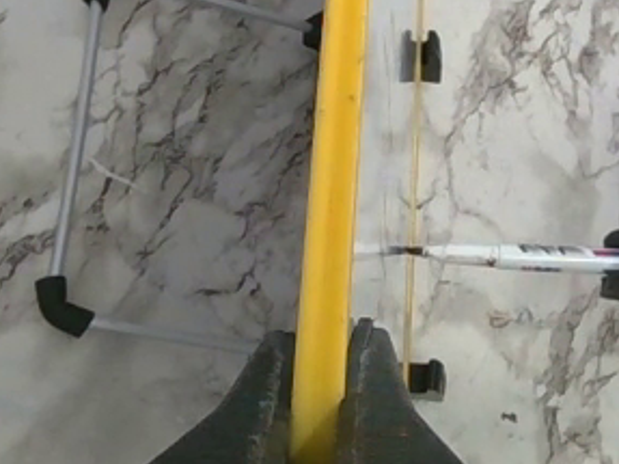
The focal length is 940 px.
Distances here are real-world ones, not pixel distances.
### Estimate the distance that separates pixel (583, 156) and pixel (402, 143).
130 millimetres

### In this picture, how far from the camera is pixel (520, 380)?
453 millimetres

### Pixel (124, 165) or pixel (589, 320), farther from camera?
pixel (589, 320)

